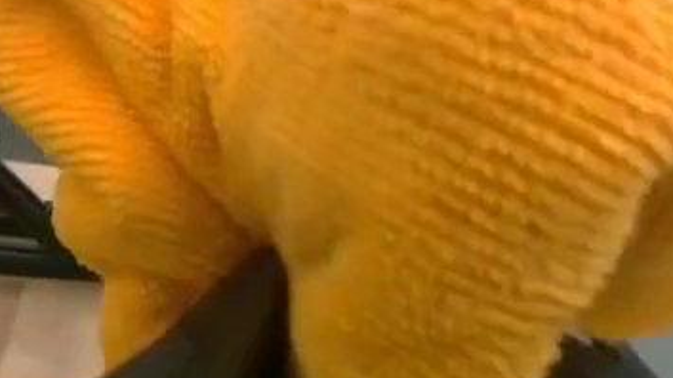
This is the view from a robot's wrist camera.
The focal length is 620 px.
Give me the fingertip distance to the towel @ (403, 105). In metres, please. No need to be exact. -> 0.05 m
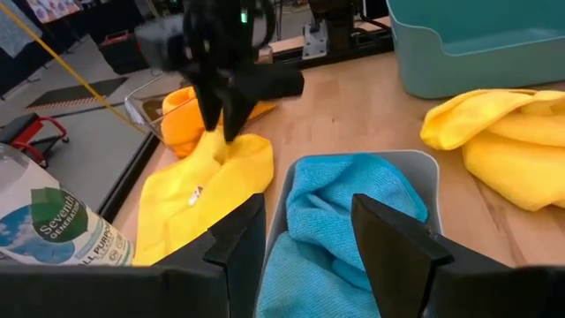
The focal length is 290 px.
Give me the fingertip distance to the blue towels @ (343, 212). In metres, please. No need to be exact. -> 0.14 m
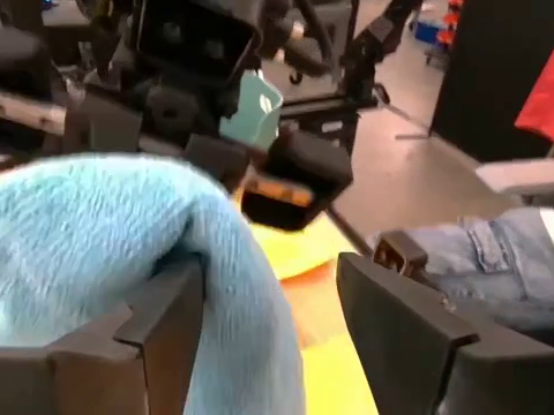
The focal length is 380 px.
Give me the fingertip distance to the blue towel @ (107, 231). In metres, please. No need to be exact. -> 0.05 m
